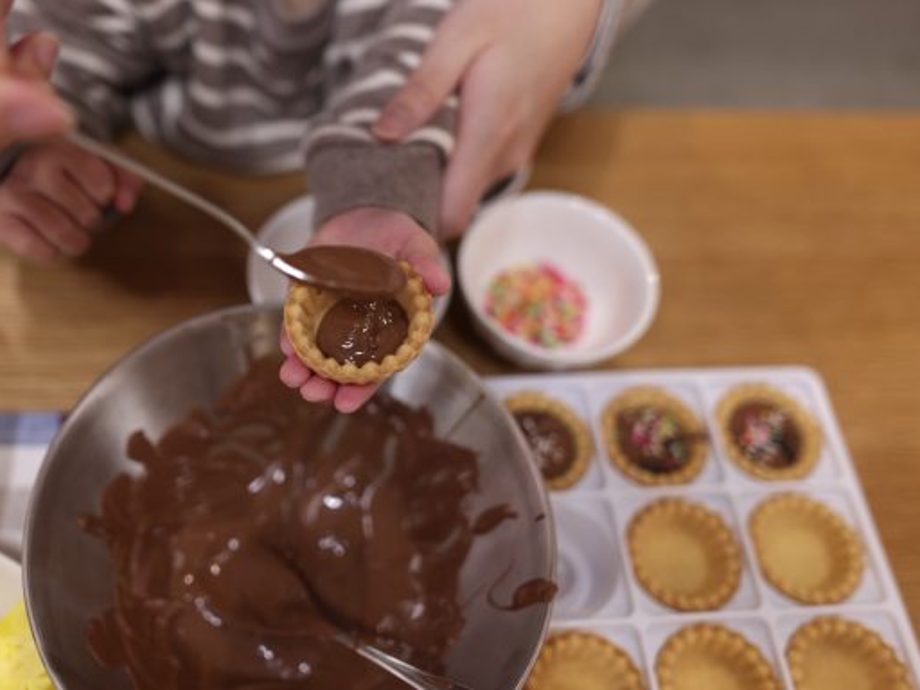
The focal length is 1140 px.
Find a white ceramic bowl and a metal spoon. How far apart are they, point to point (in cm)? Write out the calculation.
White ceramic bowl: pixel (575, 256), depth ~ 59.2 cm
Metal spoon: pixel (293, 266), depth ~ 41.8 cm
Offset in the image plane ~ 14.3 cm
Depth offset = 59.2 - 41.8 = 17.4 cm
Distance = sqrt(offset in the image plane**2 + depth offset**2) = sqrt(14.3**2 + 17.4**2) = 22.5 cm
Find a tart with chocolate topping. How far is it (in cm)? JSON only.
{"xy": [358, 329], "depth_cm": 42.1}
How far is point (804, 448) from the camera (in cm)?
53.4
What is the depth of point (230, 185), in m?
0.592
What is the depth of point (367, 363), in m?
0.405
